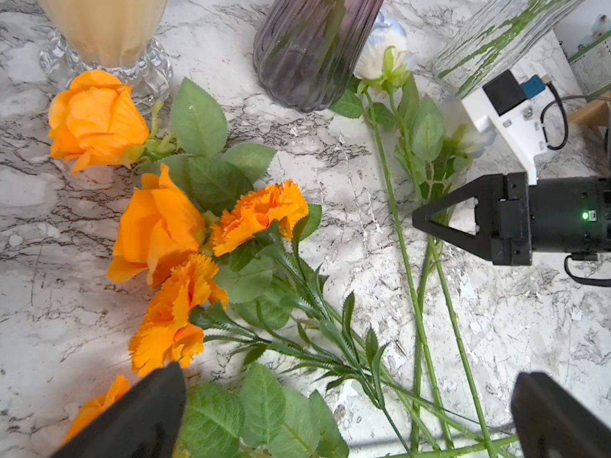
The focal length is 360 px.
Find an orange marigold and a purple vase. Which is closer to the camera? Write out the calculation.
Orange marigold: at (276, 202), depth ≈ 23.9 cm
Purple vase: at (316, 30), depth ≈ 29.7 cm
Compare the depths: 23.9 < 29.7
Closer: orange marigold
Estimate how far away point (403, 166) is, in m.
0.41
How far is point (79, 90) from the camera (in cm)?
22.1
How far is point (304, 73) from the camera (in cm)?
33.0
